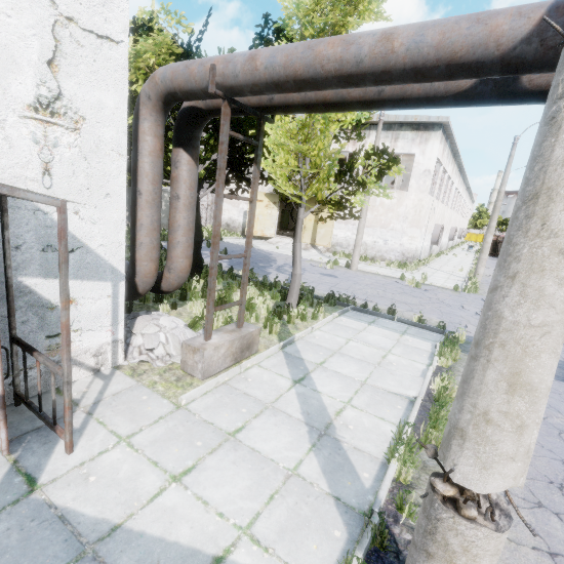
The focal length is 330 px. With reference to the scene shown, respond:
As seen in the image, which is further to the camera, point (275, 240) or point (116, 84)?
point (275, 240)

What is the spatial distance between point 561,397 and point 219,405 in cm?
732

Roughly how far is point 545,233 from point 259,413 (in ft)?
14.5

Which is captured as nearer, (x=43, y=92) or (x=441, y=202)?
(x=43, y=92)

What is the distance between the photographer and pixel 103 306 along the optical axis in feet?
18.0

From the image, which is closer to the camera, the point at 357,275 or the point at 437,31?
the point at 437,31

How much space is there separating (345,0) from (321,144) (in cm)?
387

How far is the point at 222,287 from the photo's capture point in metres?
12.4

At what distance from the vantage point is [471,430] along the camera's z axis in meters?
2.20

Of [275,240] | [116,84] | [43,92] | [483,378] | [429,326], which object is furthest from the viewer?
[275,240]

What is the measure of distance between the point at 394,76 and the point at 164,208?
88.2 feet

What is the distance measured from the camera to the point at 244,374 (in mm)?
6311

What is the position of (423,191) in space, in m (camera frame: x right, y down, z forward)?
(9.91, -6.38, 23.65)

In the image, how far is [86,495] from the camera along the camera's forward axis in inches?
134

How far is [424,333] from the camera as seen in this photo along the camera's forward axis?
10.2 meters

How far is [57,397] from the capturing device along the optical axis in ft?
16.0

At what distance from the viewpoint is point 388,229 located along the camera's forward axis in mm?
25155

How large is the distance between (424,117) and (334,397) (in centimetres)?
2274

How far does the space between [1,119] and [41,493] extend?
14.1 ft

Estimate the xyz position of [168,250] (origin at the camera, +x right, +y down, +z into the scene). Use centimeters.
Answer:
(-260, -71, 743)

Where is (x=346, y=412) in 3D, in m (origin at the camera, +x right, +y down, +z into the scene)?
(1.08, 2.22, 5.56)

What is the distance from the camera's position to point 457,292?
1755 centimetres

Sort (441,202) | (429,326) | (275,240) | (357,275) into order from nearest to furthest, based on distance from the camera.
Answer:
(429,326) < (357,275) < (275,240) < (441,202)
